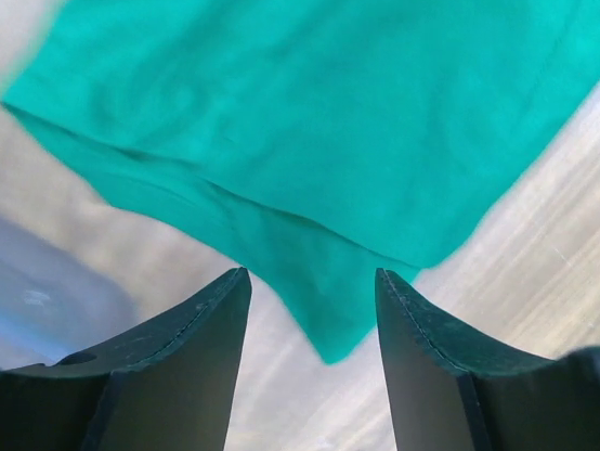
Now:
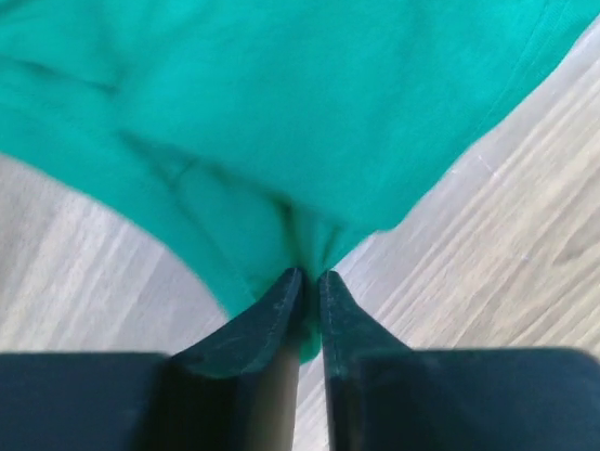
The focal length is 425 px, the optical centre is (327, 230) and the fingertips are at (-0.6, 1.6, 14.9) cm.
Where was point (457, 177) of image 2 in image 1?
[538, 264]
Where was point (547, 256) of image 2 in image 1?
out of view
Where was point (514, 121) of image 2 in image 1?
[583, 225]
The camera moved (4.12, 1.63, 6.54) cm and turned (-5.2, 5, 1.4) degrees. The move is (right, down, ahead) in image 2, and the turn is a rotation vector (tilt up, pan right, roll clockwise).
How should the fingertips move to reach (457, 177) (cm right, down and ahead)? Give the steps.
Match in image 1: (538, 264)
Lens distortion: small
With the camera's turn undone = (538, 264) rotated by (5.2, -5, -1.4) degrees = (493, 220)
Parallax in y = 220 - 177 = 43 px
Pixels from centre = 220 - 230 = -10 px
Depth = (focal length * move down - pixels from centre * move ahead) / parallax = (425 * 1.63 - (-10) * 6.54) / 43 = (692.75 - (-65.4)) / 43 = 758.15 / 43 = 17.6 cm
Right of the camera = (x - centre x) * depth / focal length = (457 - 327) * 17.6 / 425 = 5.4 cm
Down from the camera = (y - centre y) * depth / focal length = (177 - 230) * 17.6 / 425 = -2.2 cm
Offset = (right, down, depth) - fingertips = (5.4, -2.2, 17.6) - (-0.6, 1.6, 14.9) = (6.0, -3.8, 2.7) cm
Between the fingers? no
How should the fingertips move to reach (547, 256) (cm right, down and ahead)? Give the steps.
Match in image 1: out of view, so can't triangulate
Depth: about 19.1 cm
Right of the camera = (x - centre x) * depth / focal length = (547 - 327) * 19.1 / 425 = 9.9 cm
Down from the camera = (y - centre y) * depth / focal length = (256 - 230) * 19.1 / 425 = 1.2 cm
Offset = (right, down, depth) - fingertips = (9.9, 1.2, 19.1) - (-0.6, 1.6, 14.9) = (10.5, -0.4, 4.2) cm
Between the fingers? no
